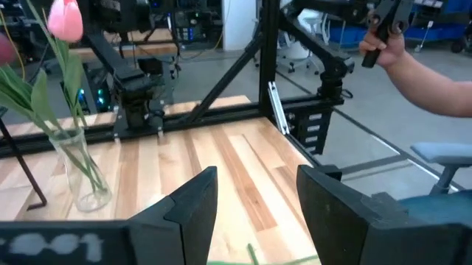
If I crop the image to keep only what lies left of the gripper, will the pink tulip at pixel column 61, row 32 still be in the crop? yes
If the gripper moved sideways into the leaf at pixel column 40, row 102, which side of the gripper, left or right, would trail behind the contact, as the camera sees it? right
